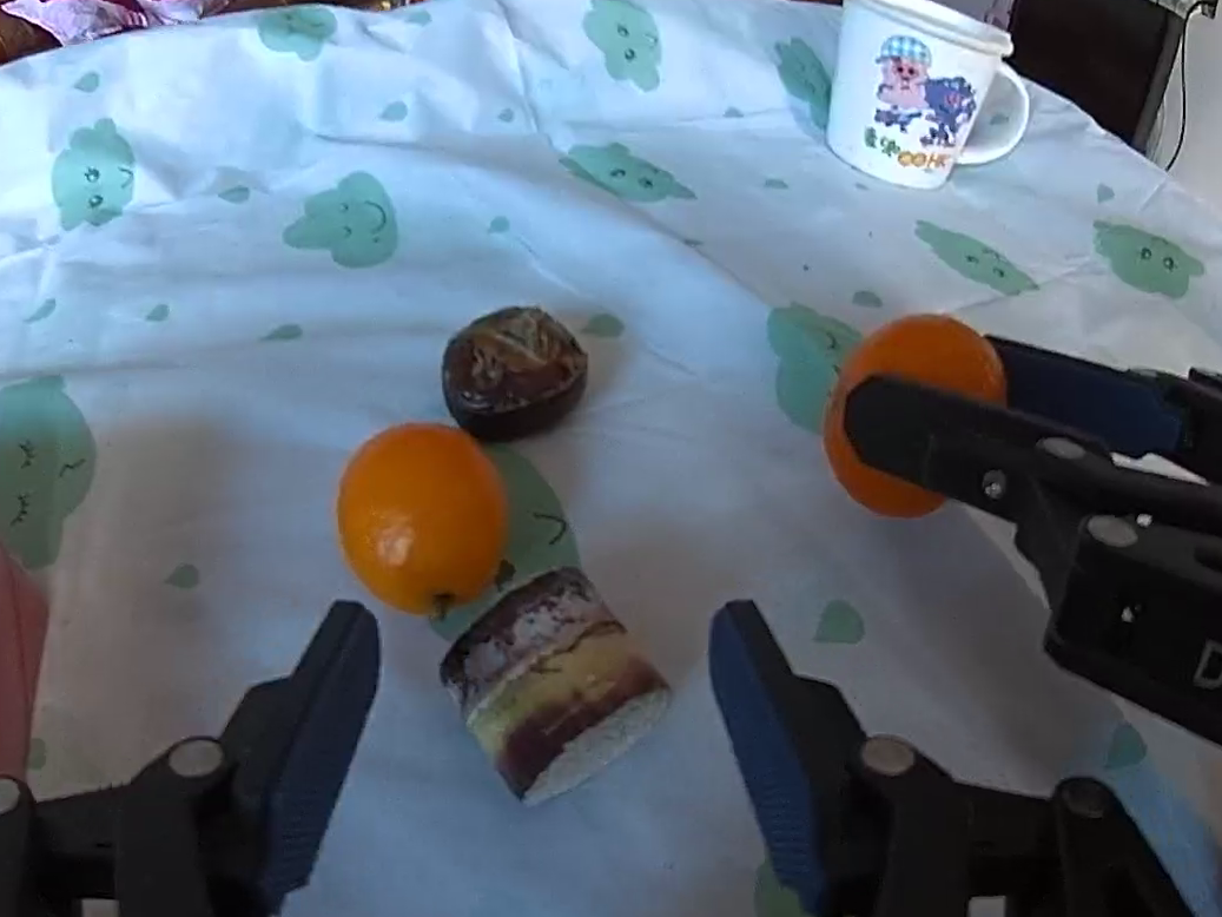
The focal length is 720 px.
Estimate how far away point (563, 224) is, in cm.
25.3
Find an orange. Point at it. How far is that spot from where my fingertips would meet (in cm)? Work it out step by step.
Where the fingertips would meet: pixel (543, 623), depth: about 13.1 cm
Orange: pixel (423, 499), depth: about 13.7 cm
Ahead = object depth - fingertip depth = 13.7 - 13.1 = 0.6 cm
Right of the fingertips: about -2.3 cm
Down from the fingertips: about -2.3 cm
Distance = sqrt(ahead^2 + right^2 + down^2) = sqrt(0.6^2 + (-2.3)^2 + (-2.3)^2) = 3.3 cm
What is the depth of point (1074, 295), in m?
0.271
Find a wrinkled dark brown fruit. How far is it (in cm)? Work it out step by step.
Location: (515, 370)
Edges: (448, 406), (576, 342)
Apparent size = sqrt((576 - 448)^2 + (406 - 342)^2) = 143 px
Physical size: about 3.7 cm
Depth = focal length * physical size / apparent size = 720 * 3.7 / 143 = 18.6 cm
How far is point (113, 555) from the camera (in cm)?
15.1
